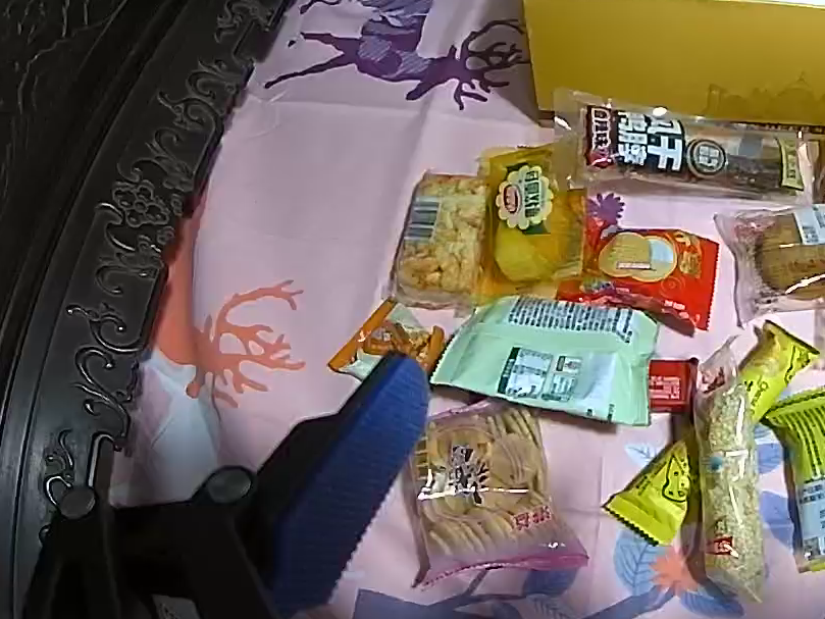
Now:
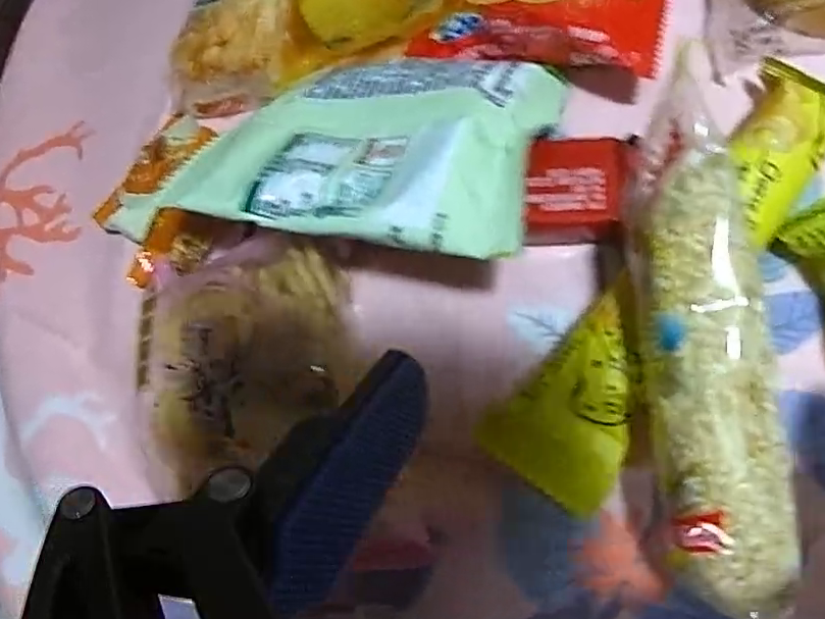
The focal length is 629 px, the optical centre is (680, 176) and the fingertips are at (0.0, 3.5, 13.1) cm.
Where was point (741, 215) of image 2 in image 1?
[749, 414]
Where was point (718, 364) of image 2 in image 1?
[734, 476]
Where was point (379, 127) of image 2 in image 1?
[564, 350]
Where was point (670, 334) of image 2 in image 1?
[715, 463]
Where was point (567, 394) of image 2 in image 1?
[660, 487]
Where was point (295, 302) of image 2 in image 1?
[517, 437]
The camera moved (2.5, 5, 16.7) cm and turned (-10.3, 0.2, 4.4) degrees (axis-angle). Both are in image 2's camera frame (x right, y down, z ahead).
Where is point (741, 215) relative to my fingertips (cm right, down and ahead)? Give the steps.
Same point in image 1: (749, 414)
Lens distortion: too large to triangulate
Estimated depth: about 13.3 cm
Right of the camera = (x - centre x) * depth / focal length = (741 - 680) * 13.3 / 629 = 1.3 cm
Down from the camera = (y - centre y) * depth / focal length = (215 - 176) * 13.3 / 629 = 0.8 cm
From the fingertips = (right, down, depth) - fingertips = (1.3, 0.8, 13.3) - (0.0, 3.5, 13.1) = (1.3, -2.7, 0.2) cm
Would closing now pinch that exact spot? no
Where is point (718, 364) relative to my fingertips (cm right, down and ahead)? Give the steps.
Same point in image 1: (734, 476)
Lens distortion: too large to triangulate
Estimated depth: about 12.1 cm
Right of the camera = (x - centre x) * depth / focal length = (718 - 680) * 12.1 / 629 = 0.7 cm
Down from the camera = (y - centre y) * depth / focal length = (364 - 176) * 12.1 / 629 = 3.6 cm
From the fingertips = (right, down, depth) - fingertips = (0.7, 3.6, 12.1) - (0.0, 3.5, 13.1) = (0.7, 0.1, -1.0) cm
Would closing now pinch that exact spot? yes
